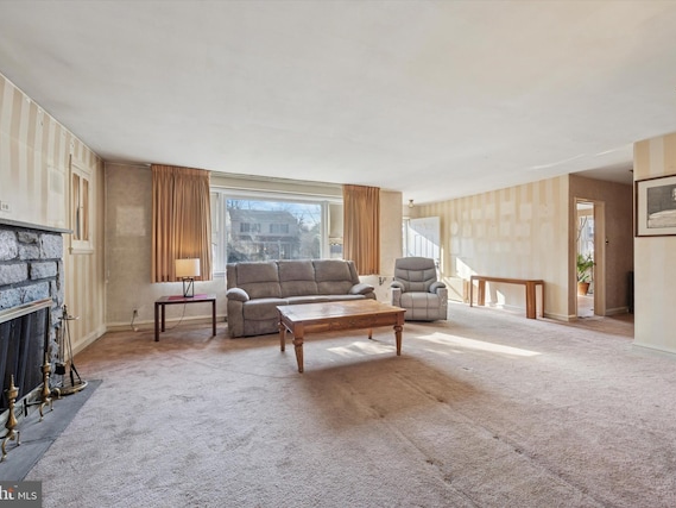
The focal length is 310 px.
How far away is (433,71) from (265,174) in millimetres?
3349

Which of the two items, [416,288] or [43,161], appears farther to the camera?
[416,288]

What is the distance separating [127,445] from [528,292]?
545 cm

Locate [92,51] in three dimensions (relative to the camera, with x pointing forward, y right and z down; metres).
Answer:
(1.89, -1.50, -1.23)

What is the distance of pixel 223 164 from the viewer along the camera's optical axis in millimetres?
4405

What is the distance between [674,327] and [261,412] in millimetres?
4091

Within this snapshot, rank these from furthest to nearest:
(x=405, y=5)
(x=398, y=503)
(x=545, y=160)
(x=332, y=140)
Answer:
(x=545, y=160) > (x=332, y=140) > (x=405, y=5) > (x=398, y=503)

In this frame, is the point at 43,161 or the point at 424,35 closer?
the point at 424,35

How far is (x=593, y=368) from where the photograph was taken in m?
2.82

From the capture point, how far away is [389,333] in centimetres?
408

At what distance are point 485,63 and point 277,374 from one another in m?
2.83

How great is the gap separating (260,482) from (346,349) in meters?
2.04

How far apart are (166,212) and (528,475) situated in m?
4.79

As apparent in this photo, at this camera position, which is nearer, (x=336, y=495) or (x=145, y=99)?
(x=336, y=495)

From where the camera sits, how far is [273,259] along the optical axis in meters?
5.48

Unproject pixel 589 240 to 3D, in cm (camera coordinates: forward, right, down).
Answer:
(793, 651, -34)

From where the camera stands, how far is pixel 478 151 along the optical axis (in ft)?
12.4

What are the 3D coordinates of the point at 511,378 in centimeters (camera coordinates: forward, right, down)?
(257, 145, 104)

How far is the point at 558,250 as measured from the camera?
4.92 meters

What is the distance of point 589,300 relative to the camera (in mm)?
6800

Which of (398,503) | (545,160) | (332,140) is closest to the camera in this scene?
(398,503)

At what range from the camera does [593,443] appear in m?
1.70

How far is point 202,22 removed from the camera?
165 centimetres
